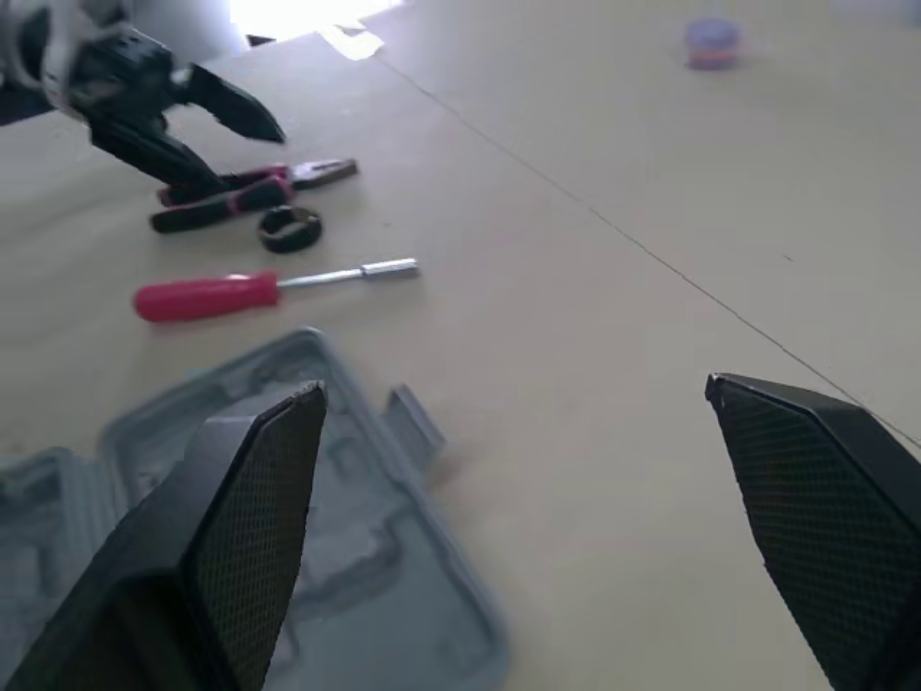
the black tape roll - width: 4 cm
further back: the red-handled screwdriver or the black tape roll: The black tape roll
